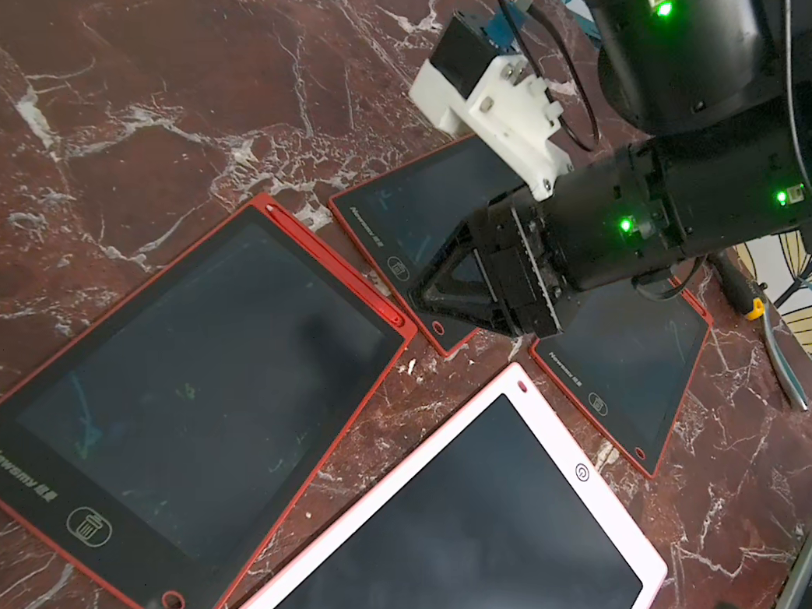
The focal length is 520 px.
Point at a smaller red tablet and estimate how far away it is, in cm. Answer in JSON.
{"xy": [156, 446], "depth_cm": 27.7}
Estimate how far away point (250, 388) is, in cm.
31.2
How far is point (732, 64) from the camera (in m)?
0.180
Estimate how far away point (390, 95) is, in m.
0.479
